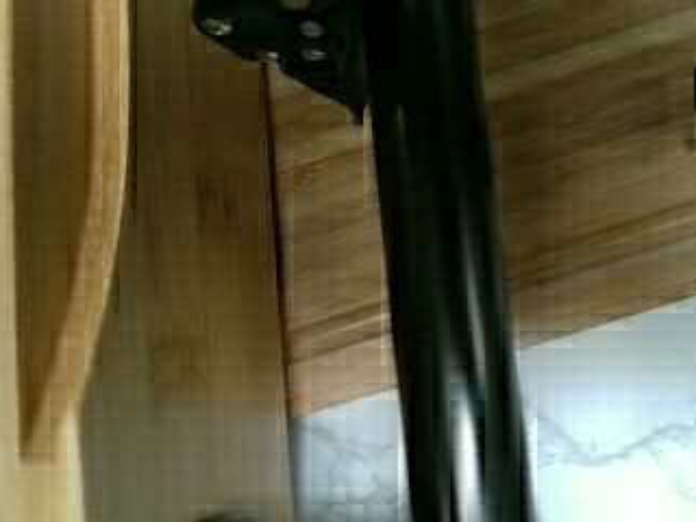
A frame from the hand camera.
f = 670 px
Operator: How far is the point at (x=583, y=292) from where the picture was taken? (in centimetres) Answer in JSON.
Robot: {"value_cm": 18.3}
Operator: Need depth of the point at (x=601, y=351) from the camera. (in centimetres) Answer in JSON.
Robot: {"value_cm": 19.2}
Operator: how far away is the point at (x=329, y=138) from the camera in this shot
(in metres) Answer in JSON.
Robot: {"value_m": 0.200}
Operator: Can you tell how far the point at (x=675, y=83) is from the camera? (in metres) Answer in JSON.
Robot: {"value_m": 0.182}
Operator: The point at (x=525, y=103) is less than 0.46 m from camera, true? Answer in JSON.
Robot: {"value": true}
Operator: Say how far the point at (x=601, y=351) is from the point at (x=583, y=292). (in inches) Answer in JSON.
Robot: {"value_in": 0.9}
